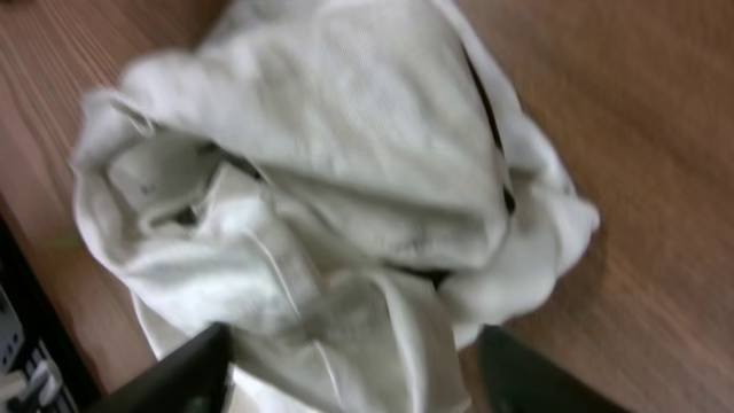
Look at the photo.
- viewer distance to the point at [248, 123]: 10.6 cm.
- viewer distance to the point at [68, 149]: 32.0 cm.
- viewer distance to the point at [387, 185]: 10.4 cm.
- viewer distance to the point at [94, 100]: 12.6 cm.
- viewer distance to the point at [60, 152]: 32.6 cm.
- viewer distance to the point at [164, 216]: 13.2 cm.
